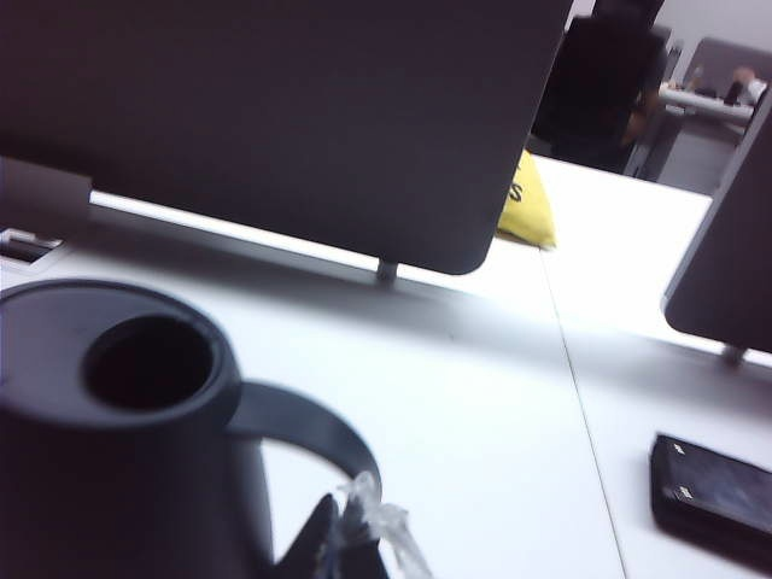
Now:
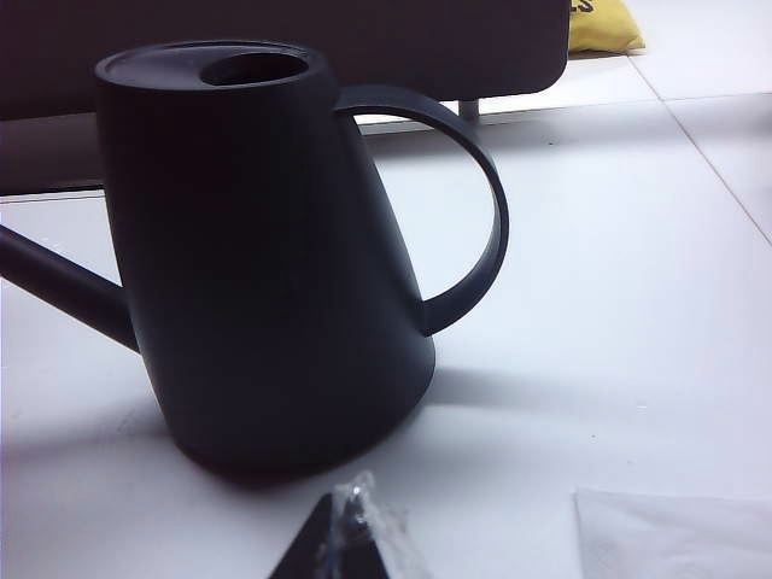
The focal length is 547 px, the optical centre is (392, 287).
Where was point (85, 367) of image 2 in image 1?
out of view
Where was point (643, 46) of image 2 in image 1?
[555, 245]
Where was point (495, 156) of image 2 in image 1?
[399, 334]
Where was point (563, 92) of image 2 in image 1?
[475, 279]
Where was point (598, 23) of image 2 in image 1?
[523, 215]
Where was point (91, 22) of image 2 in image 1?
[21, 65]
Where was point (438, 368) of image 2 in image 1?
out of view
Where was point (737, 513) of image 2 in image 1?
out of view
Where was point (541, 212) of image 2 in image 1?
[422, 428]
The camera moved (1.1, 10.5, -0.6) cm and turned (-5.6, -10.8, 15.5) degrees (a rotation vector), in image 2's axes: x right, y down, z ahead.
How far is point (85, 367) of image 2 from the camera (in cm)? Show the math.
Match in image 1: out of view, so can't triangulate
Depth by eye ~ 33.9 cm
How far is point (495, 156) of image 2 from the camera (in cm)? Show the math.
Match in image 1: (399, 334)
Lens distortion: small
Without the rotation = (399, 334) rotated by (5.6, 10.8, -15.5) degrees = (508, 264)
Shift in y = 264 - 156 = 108 px
Pixels from centre = 264 - 287 = -23 px
Depth = (focal length * move down - pixels from centre * move ahead) / shift = (547 * 10.5 - (-23) * (-0.6)) / 108 = (5743.5 - 13.8) / 108 = 5729.7 / 108 = 53.1 cm
